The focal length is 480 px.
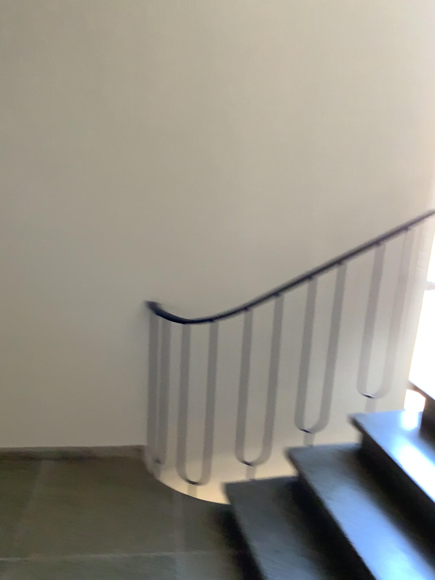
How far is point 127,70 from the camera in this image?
2.21 m

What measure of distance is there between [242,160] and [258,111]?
0.24 meters

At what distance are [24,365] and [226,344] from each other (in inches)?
41.7

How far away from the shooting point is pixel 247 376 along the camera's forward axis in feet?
8.79

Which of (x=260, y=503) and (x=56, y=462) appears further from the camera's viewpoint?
(x=56, y=462)

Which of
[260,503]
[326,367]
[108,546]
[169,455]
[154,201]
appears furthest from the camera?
[169,455]

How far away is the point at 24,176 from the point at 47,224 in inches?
9.5

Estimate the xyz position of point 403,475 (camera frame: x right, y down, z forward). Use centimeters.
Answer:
(77, 80, 200)

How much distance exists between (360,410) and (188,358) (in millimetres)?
1072

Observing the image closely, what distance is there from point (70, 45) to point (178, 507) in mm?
2189

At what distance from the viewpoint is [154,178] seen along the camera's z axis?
2346 mm

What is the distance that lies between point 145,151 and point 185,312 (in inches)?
33.0

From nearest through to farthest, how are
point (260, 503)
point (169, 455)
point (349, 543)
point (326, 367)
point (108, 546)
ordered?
point (349, 543)
point (108, 546)
point (260, 503)
point (326, 367)
point (169, 455)

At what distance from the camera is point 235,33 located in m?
2.22

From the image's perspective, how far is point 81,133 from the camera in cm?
225

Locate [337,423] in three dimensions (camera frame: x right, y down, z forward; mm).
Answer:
(705, 817, 2812)

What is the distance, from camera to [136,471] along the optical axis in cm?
254

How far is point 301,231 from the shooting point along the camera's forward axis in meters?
2.51

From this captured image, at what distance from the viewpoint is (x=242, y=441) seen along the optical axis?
2.78m

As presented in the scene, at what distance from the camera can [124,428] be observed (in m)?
2.67

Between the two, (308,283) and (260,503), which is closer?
(260,503)

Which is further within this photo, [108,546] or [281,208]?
[281,208]

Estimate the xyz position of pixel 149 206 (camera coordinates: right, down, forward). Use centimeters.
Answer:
(-33, -38, 238)
